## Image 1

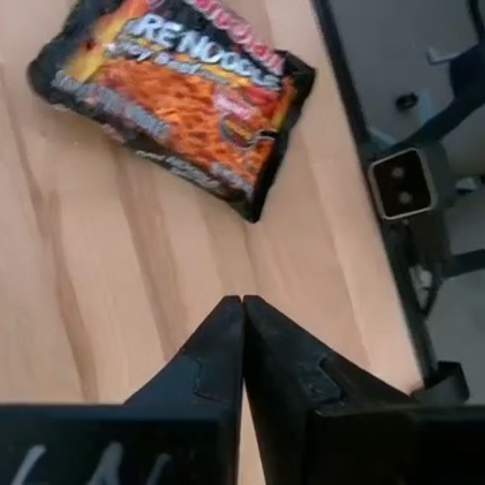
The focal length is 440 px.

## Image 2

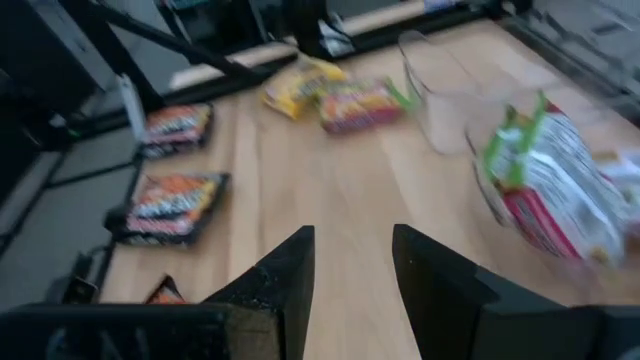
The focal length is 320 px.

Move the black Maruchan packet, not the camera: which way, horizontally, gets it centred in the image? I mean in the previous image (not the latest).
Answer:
Right.
